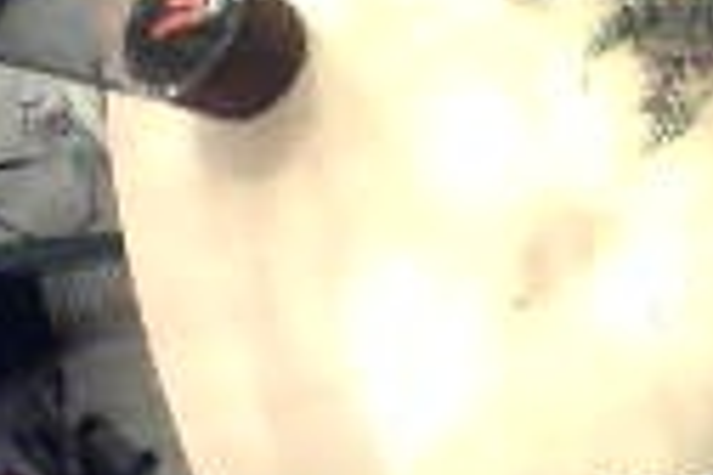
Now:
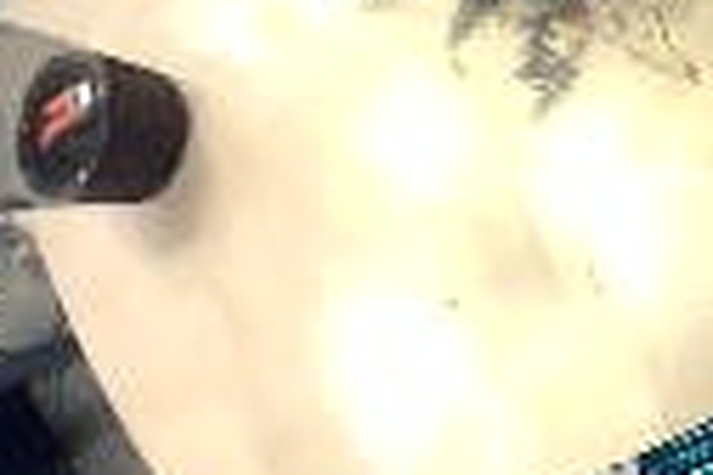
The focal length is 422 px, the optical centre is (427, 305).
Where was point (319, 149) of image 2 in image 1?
[429, 120]
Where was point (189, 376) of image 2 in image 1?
[230, 304]
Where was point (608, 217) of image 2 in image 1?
[682, 263]
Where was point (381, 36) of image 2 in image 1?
[521, 31]
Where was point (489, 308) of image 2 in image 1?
[549, 317]
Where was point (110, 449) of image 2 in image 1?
[108, 357]
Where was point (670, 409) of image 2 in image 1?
[684, 457]
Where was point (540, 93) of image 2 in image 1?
[654, 128]
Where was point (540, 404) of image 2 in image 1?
[568, 421]
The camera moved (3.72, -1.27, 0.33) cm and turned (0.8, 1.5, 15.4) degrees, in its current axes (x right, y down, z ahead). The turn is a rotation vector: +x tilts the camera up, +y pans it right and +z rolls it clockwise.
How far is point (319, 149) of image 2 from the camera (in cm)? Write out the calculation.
Same point in image 1: (429, 120)
Lens distortion: too large to triangulate
Estimated depth ≈ 29.9 cm
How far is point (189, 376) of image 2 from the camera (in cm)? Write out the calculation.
Same point in image 1: (230, 304)
Lens distortion: too large to triangulate
Estimated depth ≈ 35.6 cm
